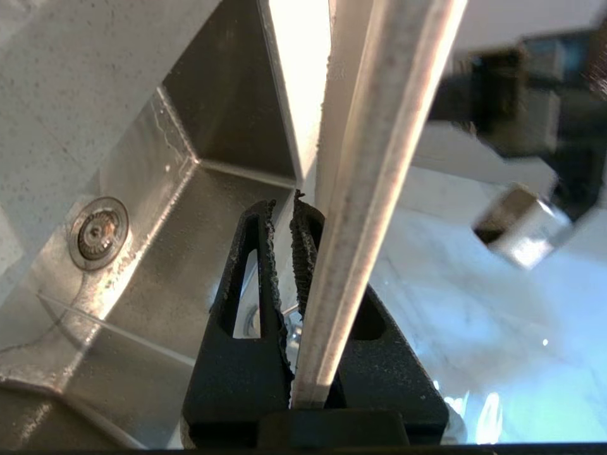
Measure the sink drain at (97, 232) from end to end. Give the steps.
True size ≈ 11.5 cm
Edge pixels: (78, 266), (117, 200)
Apparent size = √((117 − 78)² + (266 − 200)²) = 77 px
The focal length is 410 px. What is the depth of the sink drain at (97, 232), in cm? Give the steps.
Depth = focal length × true size ÷ apparent size = 410 × 11.5 ÷ 77 = 61.2 cm
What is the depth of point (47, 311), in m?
0.569
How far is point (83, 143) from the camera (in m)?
0.269
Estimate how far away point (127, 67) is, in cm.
28.4
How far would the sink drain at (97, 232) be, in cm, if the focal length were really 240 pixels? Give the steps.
Depth = focal length × true size ÷ apparent size = 240 × 11.5 ÷ 77 = 35.8 cm
